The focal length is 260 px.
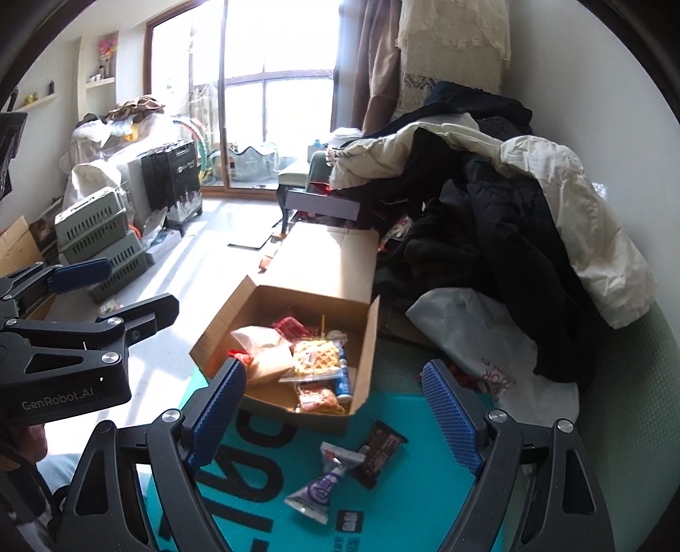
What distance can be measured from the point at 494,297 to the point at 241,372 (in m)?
0.461

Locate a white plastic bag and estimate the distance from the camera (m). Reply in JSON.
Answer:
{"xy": [476, 336], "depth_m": 0.426}

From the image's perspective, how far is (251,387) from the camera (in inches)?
16.92

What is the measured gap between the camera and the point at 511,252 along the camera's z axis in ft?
0.971

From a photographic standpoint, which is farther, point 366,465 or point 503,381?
point 503,381

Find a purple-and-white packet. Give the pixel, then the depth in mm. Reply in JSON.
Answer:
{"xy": [317, 491], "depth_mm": 274}

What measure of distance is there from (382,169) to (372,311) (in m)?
0.402

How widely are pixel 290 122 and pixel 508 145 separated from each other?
2744 millimetres

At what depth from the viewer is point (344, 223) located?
2.517ft

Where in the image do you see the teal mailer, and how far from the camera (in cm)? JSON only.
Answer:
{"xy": [408, 501], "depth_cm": 29.0}

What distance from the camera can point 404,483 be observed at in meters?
0.315

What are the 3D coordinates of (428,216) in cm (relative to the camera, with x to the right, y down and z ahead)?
(16.5, -13.2, 43.4)

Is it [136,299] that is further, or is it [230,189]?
[230,189]

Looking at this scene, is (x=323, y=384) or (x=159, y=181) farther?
(x=159, y=181)

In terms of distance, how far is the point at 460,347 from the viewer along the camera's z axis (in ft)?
1.397

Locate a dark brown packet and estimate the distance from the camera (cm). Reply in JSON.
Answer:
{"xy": [378, 454], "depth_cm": 33.7}

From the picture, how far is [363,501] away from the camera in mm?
295

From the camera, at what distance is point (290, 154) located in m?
2.679

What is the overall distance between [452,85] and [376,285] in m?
0.894

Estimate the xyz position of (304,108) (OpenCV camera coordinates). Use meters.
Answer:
(-0.335, -1.975, 2.329)

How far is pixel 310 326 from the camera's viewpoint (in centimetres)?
55.5
